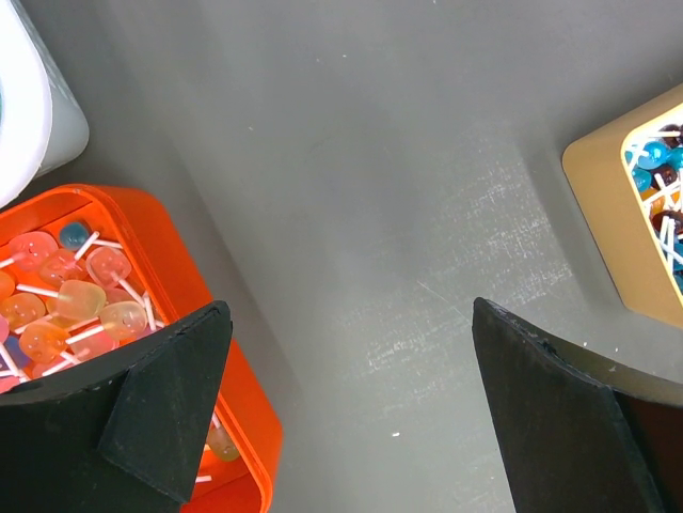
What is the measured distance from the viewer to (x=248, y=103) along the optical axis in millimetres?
230

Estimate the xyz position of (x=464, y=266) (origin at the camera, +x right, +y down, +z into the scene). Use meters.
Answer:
(0.070, 0.006, 0.248)

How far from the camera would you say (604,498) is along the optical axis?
7.3cm

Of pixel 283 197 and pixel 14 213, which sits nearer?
pixel 14 213

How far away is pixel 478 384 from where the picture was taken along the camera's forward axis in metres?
0.258

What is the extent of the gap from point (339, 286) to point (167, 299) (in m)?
0.096

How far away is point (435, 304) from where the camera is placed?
0.250 meters

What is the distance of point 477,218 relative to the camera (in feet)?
0.803

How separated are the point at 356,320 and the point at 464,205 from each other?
9.2cm

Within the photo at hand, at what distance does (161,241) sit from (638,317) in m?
0.284

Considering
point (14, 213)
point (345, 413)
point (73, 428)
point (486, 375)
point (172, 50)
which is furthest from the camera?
point (345, 413)

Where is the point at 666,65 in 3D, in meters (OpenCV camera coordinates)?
(0.185, -0.111, 0.239)

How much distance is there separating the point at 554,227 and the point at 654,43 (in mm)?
118

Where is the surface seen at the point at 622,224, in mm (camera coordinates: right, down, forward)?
(144, -17, 216)

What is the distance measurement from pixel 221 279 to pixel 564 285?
20.6cm

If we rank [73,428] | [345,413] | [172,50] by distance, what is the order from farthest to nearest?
[345,413]
[172,50]
[73,428]

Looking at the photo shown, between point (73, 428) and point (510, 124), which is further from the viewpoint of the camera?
point (510, 124)

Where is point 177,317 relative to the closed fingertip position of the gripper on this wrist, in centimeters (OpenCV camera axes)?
(-7.9, 0.9, 4.1)

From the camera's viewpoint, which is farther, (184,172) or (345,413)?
(345,413)

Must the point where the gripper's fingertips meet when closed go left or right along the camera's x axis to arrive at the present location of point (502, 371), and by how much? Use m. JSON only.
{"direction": "right", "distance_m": 0.044}

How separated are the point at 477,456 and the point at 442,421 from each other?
35mm

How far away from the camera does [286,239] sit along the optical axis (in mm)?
241

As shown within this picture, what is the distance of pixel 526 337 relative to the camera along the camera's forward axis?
10.5 centimetres

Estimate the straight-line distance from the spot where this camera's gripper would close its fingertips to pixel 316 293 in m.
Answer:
0.098

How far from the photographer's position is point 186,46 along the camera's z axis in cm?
22.5

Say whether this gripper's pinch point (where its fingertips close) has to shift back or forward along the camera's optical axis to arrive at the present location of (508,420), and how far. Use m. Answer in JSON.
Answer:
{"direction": "back", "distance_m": 0.034}

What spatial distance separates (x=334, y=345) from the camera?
0.250 metres
